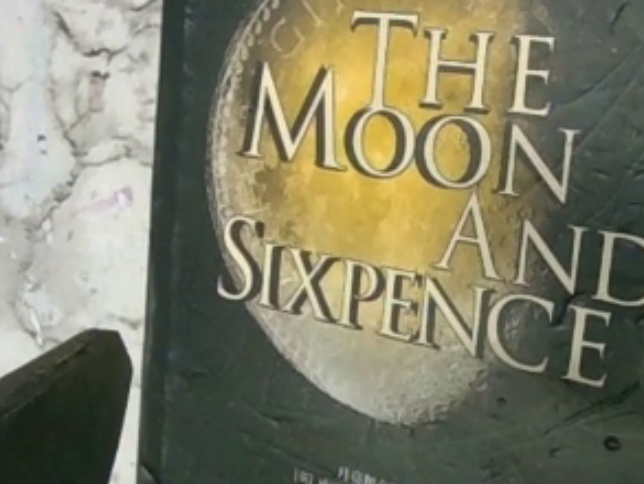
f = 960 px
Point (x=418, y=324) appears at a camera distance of 21 centimetres.
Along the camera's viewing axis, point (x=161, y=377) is 26 centimetres out.
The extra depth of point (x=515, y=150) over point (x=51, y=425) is 7 centimetres.
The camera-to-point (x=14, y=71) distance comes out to 30 centimetres.
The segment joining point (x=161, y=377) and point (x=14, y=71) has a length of 11 centimetres.
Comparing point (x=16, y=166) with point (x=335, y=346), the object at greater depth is point (x=16, y=166).
